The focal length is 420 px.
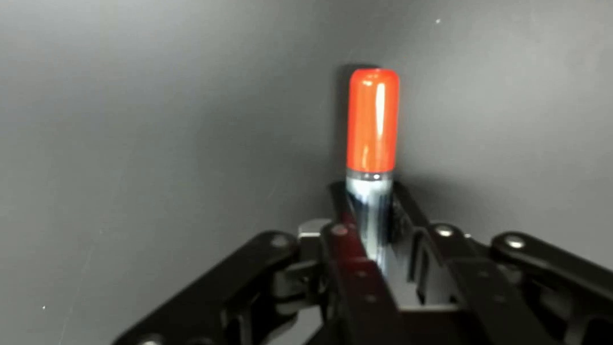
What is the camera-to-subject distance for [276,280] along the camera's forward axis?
0.115 m

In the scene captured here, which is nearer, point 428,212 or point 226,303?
point 226,303

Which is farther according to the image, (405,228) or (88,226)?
(88,226)

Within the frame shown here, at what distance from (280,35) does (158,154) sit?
70 mm

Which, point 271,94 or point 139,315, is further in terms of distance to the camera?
point 139,315

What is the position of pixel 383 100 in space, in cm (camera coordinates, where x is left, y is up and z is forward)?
(-2.7, 2.6, 14.8)

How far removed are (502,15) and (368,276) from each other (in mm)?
115

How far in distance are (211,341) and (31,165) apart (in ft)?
0.455

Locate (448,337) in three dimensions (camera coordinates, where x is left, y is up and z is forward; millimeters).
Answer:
(-29, -34, 89)

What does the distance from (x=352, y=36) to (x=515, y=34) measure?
60mm

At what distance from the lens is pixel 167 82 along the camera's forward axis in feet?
0.540

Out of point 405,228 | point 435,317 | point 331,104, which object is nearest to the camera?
point 435,317

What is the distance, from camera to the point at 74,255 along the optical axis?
0.190 m

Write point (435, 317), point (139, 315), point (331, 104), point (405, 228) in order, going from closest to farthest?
point (435, 317) → point (405, 228) → point (331, 104) → point (139, 315)

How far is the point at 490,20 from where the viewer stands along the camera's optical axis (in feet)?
0.513

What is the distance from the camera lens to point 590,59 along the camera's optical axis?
0.526 feet

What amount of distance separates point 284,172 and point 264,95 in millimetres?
33

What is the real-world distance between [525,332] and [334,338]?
0.036 meters

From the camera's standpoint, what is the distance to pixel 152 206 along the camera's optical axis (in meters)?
0.181

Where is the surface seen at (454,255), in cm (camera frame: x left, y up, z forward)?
(-4.0, -2.3, 11.5)

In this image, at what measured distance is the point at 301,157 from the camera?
0.173 m

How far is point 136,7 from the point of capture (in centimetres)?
15.6

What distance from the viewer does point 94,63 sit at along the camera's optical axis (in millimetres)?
163
